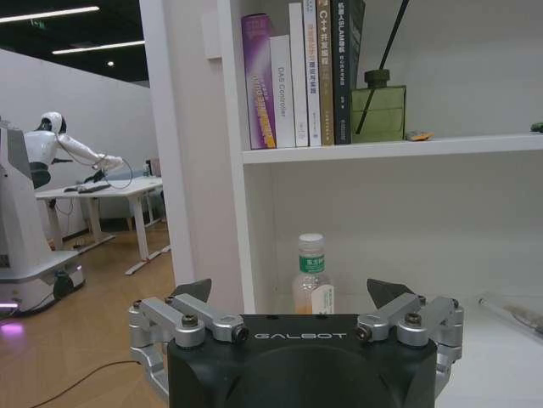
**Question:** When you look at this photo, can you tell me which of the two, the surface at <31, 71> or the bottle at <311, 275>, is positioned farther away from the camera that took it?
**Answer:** The surface at <31, 71>, I'd say.

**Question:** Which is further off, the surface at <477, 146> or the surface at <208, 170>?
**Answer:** The more distant is the surface at <208, 170>.

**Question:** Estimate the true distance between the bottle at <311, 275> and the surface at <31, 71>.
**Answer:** About 4.43 metres.

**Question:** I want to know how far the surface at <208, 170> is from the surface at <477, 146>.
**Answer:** Close to 0.54 metres.

